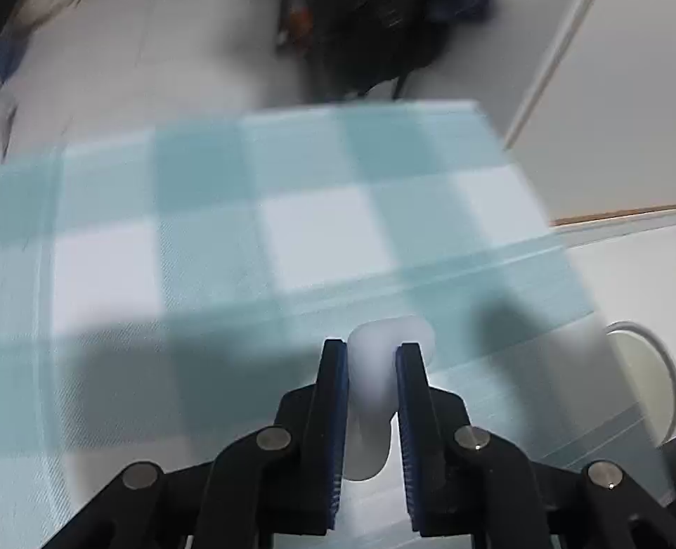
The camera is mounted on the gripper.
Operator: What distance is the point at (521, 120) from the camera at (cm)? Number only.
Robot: 44.1
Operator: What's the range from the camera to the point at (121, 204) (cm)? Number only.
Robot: 26.2
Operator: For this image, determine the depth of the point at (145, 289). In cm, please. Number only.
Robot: 23.7
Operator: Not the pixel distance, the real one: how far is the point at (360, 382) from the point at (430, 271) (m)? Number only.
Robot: 0.150
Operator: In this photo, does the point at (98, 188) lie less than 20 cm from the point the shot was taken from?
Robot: No
